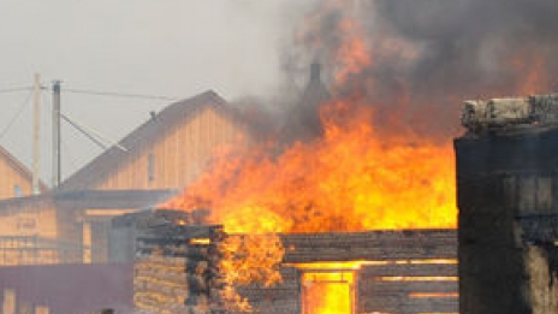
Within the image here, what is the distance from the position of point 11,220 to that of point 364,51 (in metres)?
22.3

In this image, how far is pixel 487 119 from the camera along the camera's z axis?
11.0 metres

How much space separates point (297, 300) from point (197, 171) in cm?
2720

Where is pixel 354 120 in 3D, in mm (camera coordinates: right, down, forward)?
(1454, -697, 22585)

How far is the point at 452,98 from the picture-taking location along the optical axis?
2346 centimetres

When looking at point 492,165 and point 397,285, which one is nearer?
point 492,165

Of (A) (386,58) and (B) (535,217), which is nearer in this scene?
(B) (535,217)

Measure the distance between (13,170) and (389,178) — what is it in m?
43.8

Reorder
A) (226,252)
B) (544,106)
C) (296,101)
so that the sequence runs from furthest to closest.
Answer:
(296,101) → (226,252) → (544,106)

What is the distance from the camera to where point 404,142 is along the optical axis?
68.3 ft

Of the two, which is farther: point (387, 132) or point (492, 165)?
point (387, 132)

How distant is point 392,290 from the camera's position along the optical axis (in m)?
17.6

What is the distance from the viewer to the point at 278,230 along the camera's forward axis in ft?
61.6

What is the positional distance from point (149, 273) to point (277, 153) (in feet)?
12.4

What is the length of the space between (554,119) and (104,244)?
101 feet

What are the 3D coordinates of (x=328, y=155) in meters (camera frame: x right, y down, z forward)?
(0.89, -0.02, 20.81)

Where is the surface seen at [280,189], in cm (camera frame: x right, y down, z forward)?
(3, 56, 1992)

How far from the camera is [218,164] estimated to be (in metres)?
23.1

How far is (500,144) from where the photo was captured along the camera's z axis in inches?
432

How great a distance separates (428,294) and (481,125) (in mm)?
6844

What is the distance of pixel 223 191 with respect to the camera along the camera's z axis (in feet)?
71.0

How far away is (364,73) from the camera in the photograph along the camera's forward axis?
24491 millimetres

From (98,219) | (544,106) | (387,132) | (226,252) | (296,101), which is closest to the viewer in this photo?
(544,106)
